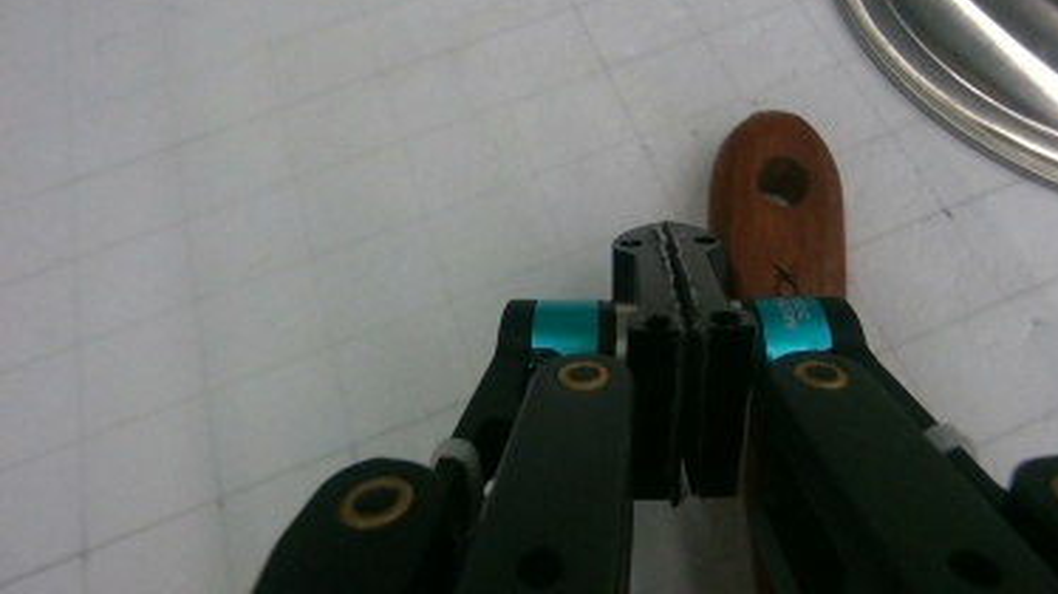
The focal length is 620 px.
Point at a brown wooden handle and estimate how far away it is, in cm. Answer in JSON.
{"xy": [776, 216], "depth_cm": 10.4}
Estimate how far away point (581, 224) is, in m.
0.122
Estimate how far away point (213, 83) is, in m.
0.144
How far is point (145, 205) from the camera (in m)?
0.131
